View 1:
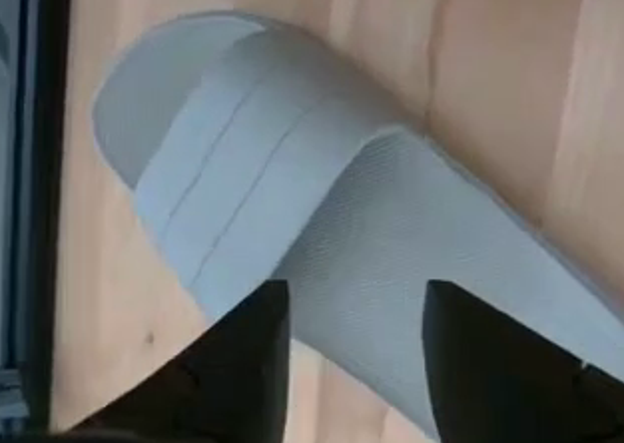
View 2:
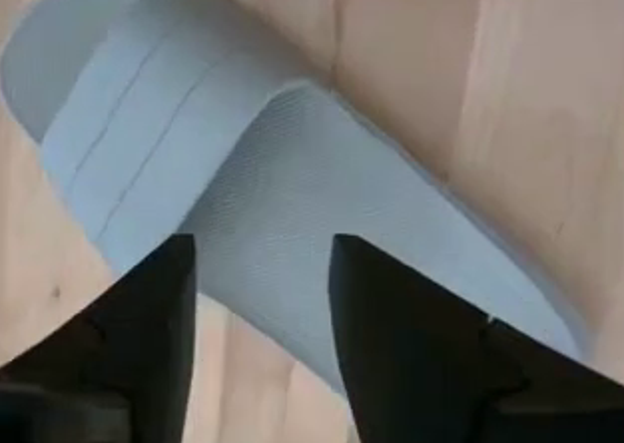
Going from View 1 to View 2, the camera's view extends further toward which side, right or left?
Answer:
right
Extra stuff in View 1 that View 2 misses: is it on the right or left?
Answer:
left
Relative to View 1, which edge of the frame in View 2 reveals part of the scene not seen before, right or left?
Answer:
right
